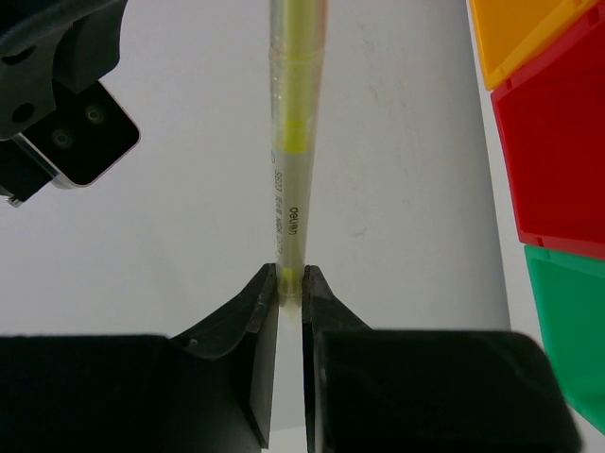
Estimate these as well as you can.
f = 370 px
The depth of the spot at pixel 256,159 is 58.5 cm.
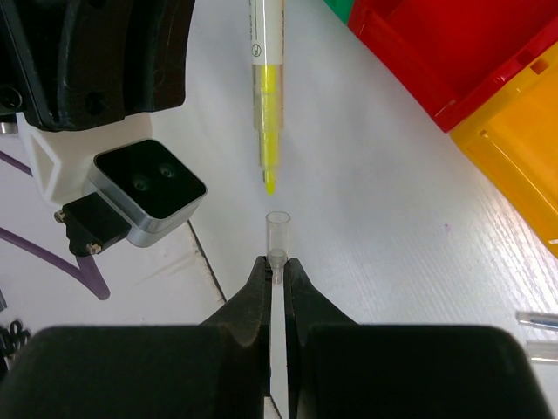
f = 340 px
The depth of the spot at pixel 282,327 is 38.6 cm.
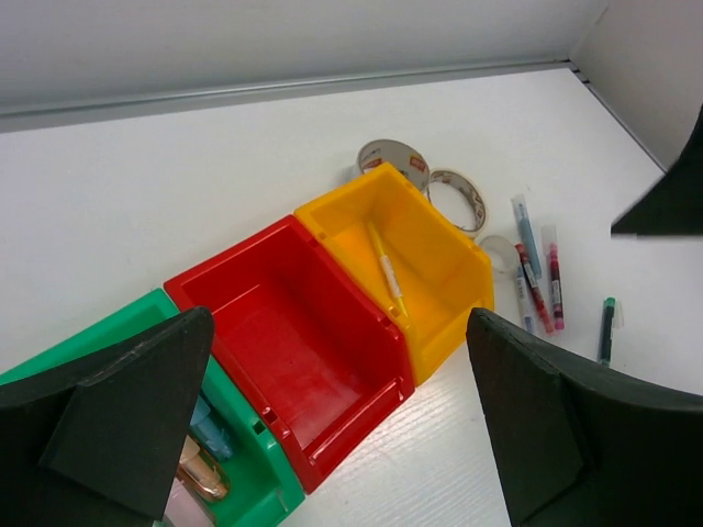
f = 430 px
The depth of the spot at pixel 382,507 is 34.0 cm.
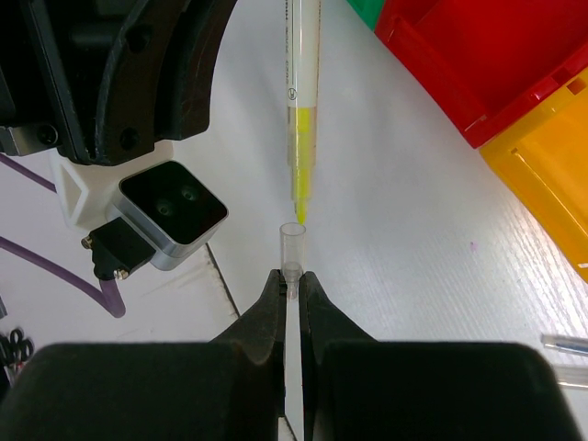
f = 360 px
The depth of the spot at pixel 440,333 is 32.2 cm.
